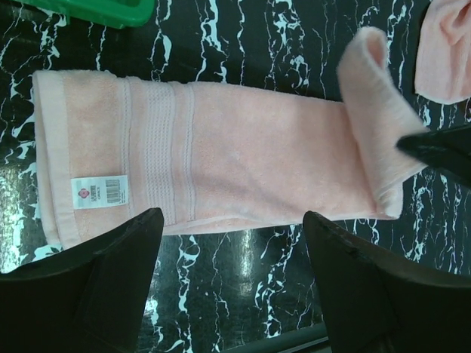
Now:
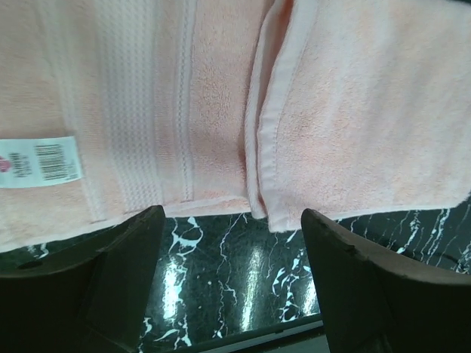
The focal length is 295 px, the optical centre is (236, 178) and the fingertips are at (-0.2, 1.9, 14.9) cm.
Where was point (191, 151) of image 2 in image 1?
[194, 184]
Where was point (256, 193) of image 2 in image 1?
[236, 211]
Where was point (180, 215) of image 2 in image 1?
[185, 232]
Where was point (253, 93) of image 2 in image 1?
[227, 149]
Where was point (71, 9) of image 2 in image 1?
[136, 108]
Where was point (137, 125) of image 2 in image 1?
[162, 170]
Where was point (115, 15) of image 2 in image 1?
[156, 110]
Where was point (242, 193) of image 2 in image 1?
[227, 214]
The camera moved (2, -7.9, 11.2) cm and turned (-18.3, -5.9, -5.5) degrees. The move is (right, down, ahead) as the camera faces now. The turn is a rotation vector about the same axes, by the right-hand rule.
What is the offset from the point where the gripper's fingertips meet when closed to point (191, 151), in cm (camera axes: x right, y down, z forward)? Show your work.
In image 1: (194, 184)
Lens distortion: small
With the camera's turn undone = (194, 184) rotated by (18.3, 5.9, 5.5) degrees = (228, 85)
Parallax in y = 85 - 151 = -66 px
Pixels from centre = 85 - 178 = -93 px
Depth = (focal length × move down - pixels from centre × move ahead) / parallax = (295 × (-7.9) - (-93) × 11.2) / (-66) = (-2330.5 - (-1041.6)) / (-66) = -1288.9 / (-66) = 19.5 cm
Right of the camera = (x - centre x) × depth / focal length = (191 - 236) × 19.5 / 295 = -3.0 cm
Down from the camera = (y - centre y) × depth / focal length = (151 - 178) × 19.5 / 295 = -1.8 cm
From the fingertips = (right, down, depth) - fingertips = (-3.0, -1.8, 19.5) - (-0.2, 1.9, 14.9) = (-2.8, -3.7, 4.6) cm
Is that point where the fingertips would close? no
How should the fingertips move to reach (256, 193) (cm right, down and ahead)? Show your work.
In image 1: (236, 211)
Lens distortion: small
With the camera's turn undone = (236, 211) rotated by (18.3, 5.9, 5.5) degrees = (268, 117)
Parallax in y = 117 - 193 = -76 px
Pixels from centre = 117 - 178 = -61 px
Depth = (focal length × move down - pixels from centre × move ahead) / parallax = (295 × (-7.9) - (-61) × 11.2) / (-76) = (-2330.5 - (-683.2)) / (-76) = -1647.3 / (-76) = 21.7 cm
Right of the camera = (x - centre x) × depth / focal length = (256 - 236) × 21.7 / 295 = 1.5 cm
Down from the camera = (y - centre y) × depth / focal length = (193 - 178) × 21.7 / 295 = 1.1 cm
From the fingertips = (right, down, depth) - fingertips = (1.5, 1.1, 21.7) - (-0.2, 1.9, 14.9) = (1.7, -0.8, 6.8) cm
Is that point where the fingertips would close? no
